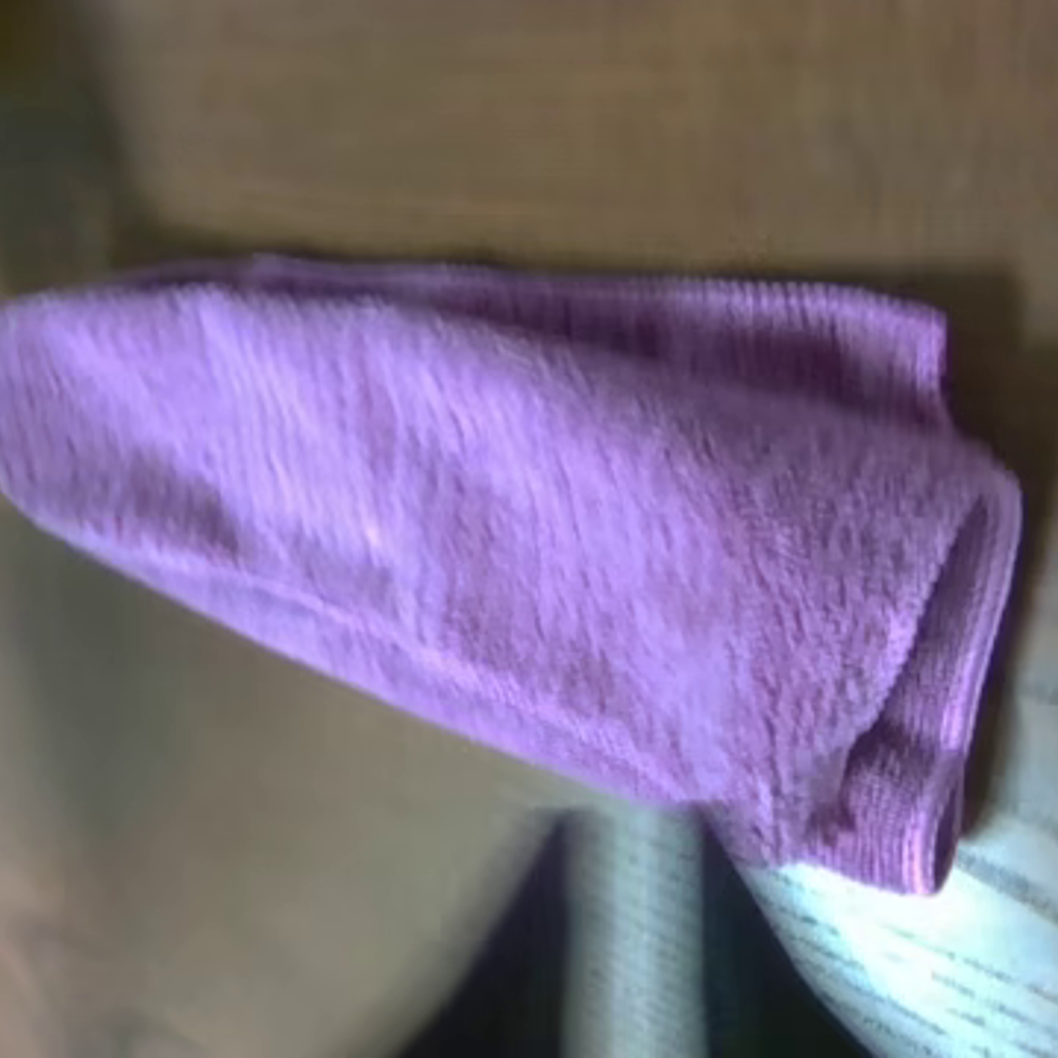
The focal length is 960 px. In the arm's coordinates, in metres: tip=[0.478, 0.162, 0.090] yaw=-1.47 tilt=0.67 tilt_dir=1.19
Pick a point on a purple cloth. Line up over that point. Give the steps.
Purple cloth: pixel (601, 509)
Going straight down, the gripper lands at: (862, 703)
Error right in the image ≈ -0.055 m
Error up in the image ≈ 0.025 m
Image right, in the arm's axes = (cos(yaw), sin(yaw)) = (cos(-1.47), sin(-1.47)) = (0.101, -0.995)
Image up, in the arm's axes = (-sin(yaw), cos(yaw)) = (0.995, 0.101)
Move = error right * image right + error up * image up = -0.055 * (0.101, -0.995) + 0.025 * (0.995, 0.101) = (0.019, 0.057) m
Goal = tip + move = (0.478, 0.162) + (0.019, 0.057) = (0.497, 0.219) m
Distance to move = sqrt(0.019^2 + 0.057^2) = 0.060 m
Lined up to begin with (within 0.02 m)? 0.060 >= 0.02, so no
